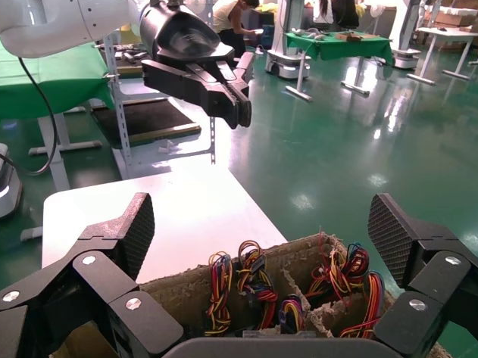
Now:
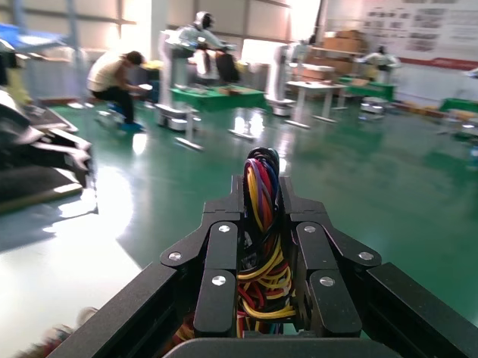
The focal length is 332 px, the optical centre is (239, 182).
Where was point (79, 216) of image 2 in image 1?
[195, 154]
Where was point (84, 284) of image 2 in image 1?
[211, 216]
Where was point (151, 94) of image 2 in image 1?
[261, 40]
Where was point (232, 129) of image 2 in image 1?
[344, 81]
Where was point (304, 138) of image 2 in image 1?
[426, 96]
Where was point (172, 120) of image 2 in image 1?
[282, 67]
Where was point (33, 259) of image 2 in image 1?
[166, 187]
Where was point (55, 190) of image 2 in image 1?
[176, 127]
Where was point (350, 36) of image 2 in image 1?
out of view
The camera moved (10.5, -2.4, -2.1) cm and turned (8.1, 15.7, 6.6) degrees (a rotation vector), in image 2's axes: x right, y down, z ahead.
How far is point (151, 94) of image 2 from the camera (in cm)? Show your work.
Match in image 1: (261, 40)
Lens distortion: small
With the camera's turn undone = (261, 40) rotated by (-8.1, -15.7, -6.6) degrees = (157, 94)
Shift in x = 157 - 151 = 6 px, too small to triangulate
Depth ≈ 500.6 cm
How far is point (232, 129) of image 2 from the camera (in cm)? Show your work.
Match in image 1: (344, 81)
Lens distortion: small
With the camera's turn undone = (344, 81) rotated by (-8.1, -15.7, -6.6) degrees = (239, 128)
Shift in x = 239 - 232 = 7 px, too small to triangulate
Depth ≈ 482.6 cm
